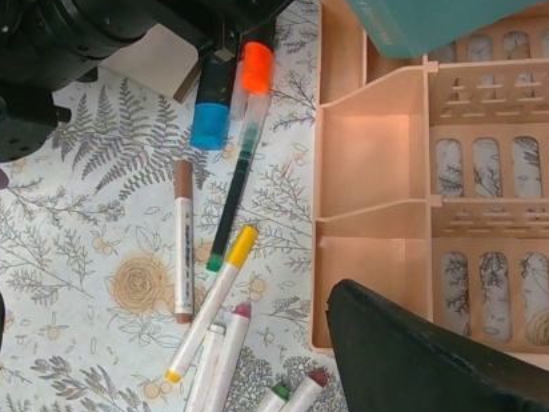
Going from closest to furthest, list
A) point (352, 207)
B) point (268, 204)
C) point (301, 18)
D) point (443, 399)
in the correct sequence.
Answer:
point (443, 399)
point (352, 207)
point (268, 204)
point (301, 18)

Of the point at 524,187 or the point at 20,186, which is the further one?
the point at 20,186

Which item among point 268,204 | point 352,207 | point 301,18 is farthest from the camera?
point 301,18

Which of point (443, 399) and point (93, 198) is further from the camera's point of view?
point (93, 198)

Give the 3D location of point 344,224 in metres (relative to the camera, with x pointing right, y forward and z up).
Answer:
(0.043, 0.385, -0.012)

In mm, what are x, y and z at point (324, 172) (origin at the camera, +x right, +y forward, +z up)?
(32, 404, 22)

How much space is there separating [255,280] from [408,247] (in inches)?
4.17

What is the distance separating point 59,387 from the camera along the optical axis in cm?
40.5

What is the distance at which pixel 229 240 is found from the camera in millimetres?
426

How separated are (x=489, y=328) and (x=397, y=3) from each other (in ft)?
0.71

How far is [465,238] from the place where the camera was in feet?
1.35

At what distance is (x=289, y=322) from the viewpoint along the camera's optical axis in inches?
16.01

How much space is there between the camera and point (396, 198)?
1.311ft

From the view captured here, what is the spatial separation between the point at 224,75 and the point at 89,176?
0.13 metres

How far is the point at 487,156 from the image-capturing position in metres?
0.43

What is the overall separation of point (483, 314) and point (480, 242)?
47 millimetres

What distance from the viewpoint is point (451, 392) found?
3.56 inches

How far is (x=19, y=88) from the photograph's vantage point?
0.993 ft

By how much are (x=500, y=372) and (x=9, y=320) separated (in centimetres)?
41.4

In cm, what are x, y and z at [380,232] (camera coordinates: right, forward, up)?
(6.7, 39.9, -1.8)

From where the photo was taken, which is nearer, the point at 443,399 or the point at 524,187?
the point at 443,399

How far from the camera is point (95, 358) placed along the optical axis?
1.345 feet

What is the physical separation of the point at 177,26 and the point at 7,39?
0.289 feet
